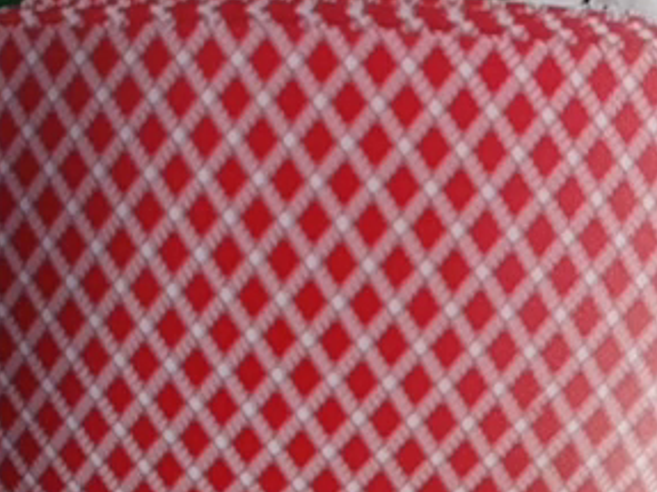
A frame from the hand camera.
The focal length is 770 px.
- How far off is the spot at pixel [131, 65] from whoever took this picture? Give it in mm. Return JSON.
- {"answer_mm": 50}
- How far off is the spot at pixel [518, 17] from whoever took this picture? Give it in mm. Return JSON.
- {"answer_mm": 51}
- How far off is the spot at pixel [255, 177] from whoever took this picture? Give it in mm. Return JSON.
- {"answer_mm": 50}
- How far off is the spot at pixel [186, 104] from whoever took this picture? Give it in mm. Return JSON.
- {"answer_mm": 50}
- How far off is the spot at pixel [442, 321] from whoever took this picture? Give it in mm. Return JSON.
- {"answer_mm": 51}
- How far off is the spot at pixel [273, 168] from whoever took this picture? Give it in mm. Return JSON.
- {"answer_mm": 50}
